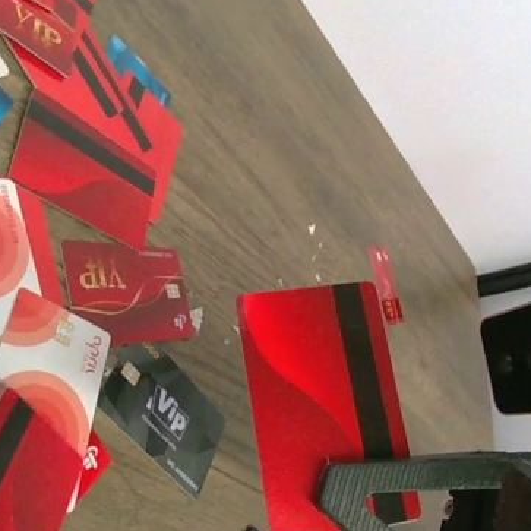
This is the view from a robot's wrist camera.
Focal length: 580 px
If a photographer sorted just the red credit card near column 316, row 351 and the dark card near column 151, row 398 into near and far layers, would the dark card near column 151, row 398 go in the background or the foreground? the background
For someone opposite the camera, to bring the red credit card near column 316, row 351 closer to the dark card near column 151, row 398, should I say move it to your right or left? right
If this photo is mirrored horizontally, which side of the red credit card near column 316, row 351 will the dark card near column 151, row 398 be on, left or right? right
